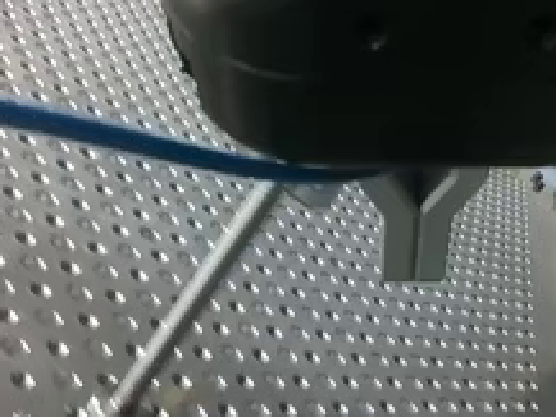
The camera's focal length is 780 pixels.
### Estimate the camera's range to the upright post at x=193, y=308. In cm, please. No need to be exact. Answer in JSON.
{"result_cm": 23}

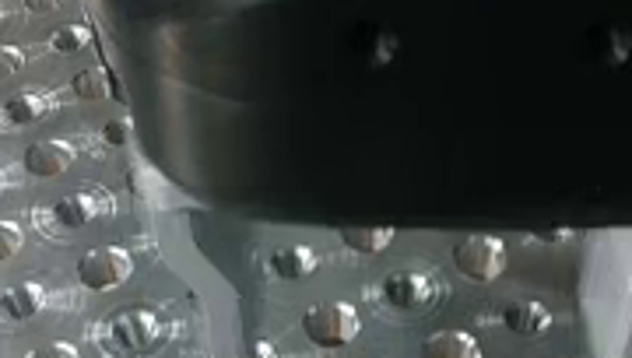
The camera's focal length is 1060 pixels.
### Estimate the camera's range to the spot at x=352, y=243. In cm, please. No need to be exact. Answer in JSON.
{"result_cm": 18}

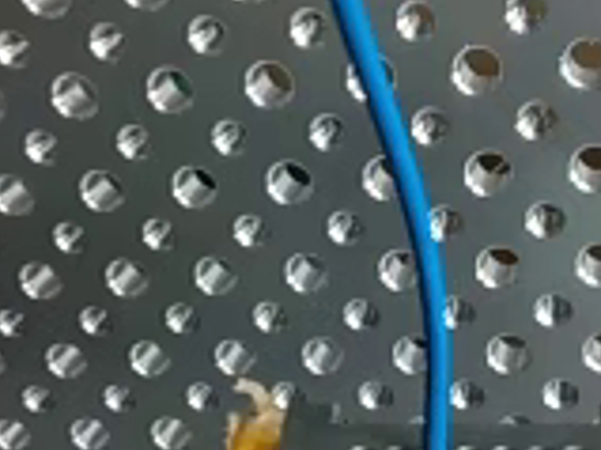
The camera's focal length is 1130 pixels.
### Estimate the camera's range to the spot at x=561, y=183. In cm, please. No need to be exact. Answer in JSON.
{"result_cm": 21}

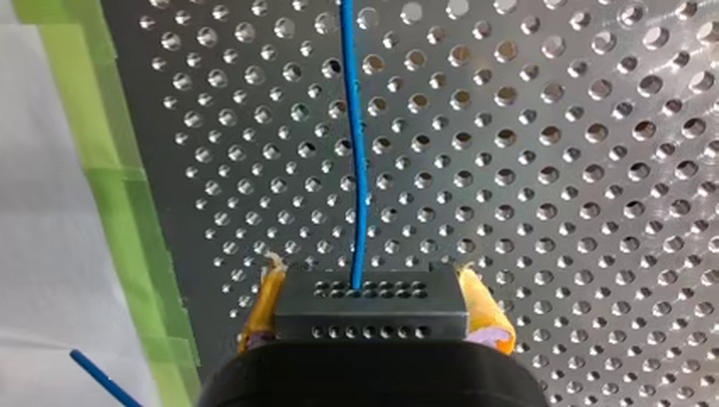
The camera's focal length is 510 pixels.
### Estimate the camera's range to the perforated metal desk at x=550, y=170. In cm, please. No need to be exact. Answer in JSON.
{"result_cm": 25}

